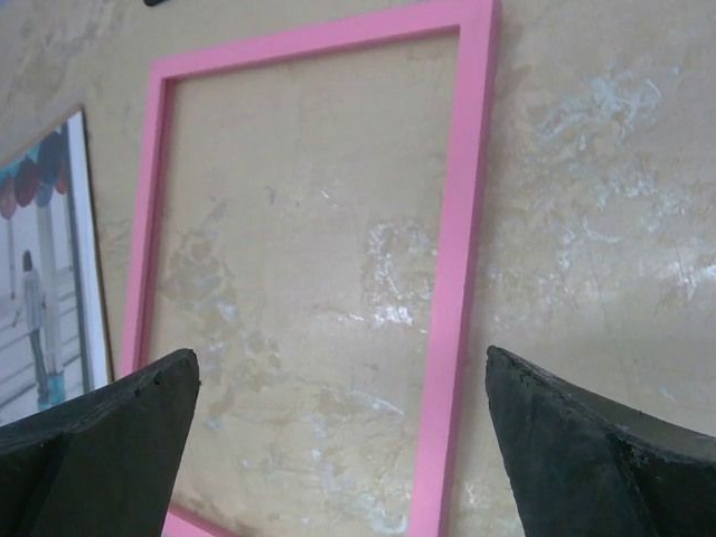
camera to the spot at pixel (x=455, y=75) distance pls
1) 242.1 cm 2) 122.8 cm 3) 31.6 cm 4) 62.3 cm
3)
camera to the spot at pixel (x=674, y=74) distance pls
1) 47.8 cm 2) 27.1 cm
2)
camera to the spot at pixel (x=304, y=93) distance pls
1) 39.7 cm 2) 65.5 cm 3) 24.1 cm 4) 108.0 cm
1)
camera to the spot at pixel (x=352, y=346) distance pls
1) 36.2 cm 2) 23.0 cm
1)
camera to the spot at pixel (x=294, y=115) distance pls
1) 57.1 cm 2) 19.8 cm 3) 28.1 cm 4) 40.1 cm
4)
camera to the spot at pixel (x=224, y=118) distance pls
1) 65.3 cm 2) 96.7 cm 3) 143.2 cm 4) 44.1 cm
4)
